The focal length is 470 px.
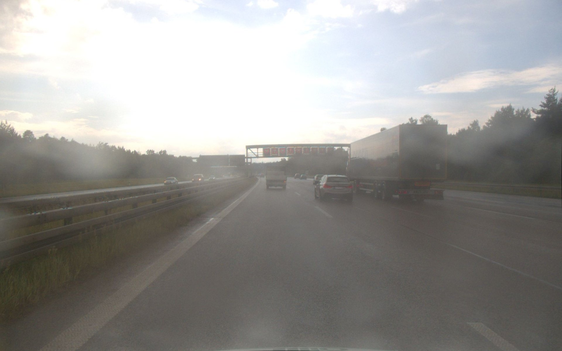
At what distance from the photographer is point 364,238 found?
11.4 m

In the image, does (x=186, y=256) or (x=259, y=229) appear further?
(x=259, y=229)

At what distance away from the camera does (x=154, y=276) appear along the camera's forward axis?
7127 mm

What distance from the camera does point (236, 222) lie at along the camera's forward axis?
49.9ft

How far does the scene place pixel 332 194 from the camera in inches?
968

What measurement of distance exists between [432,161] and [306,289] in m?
18.7

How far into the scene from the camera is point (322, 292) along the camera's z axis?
20.7ft

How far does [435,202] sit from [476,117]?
177 inches

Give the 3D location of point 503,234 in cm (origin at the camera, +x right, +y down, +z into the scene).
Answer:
(571, 155, 1237)

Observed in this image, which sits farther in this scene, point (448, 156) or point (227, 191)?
point (227, 191)

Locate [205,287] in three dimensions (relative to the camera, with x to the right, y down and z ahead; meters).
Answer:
(-1.10, 1.49, 6.45)

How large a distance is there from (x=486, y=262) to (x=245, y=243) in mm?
5029

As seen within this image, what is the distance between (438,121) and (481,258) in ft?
52.0

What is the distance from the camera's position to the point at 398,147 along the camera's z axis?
2375 cm

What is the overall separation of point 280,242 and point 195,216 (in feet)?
20.4

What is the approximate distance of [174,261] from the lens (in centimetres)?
846

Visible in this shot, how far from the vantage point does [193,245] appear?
33.6 feet

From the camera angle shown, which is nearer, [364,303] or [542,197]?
[364,303]

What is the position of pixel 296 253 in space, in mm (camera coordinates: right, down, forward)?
(207, 1510, 9304)

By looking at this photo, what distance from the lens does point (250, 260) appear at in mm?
8536

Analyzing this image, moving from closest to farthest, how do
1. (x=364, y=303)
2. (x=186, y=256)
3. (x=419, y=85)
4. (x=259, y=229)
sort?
(x=364, y=303), (x=186, y=256), (x=259, y=229), (x=419, y=85)

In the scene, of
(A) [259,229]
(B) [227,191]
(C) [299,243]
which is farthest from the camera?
(B) [227,191]

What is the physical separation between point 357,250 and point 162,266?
12.9ft
